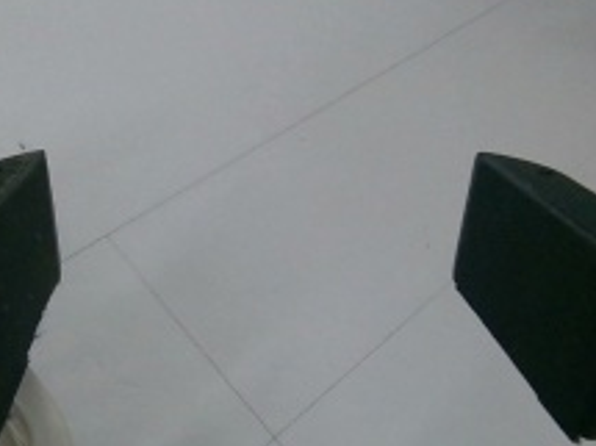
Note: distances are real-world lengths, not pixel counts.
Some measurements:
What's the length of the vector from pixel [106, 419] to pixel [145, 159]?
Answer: 4.1 inches.
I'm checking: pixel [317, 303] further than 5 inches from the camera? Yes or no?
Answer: Yes.
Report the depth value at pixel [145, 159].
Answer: 9.2 inches.
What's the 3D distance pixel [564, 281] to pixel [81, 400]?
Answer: 5.6 inches.
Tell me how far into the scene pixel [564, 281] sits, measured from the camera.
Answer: 3.5 inches.
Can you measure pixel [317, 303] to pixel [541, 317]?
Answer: 5.0 inches.
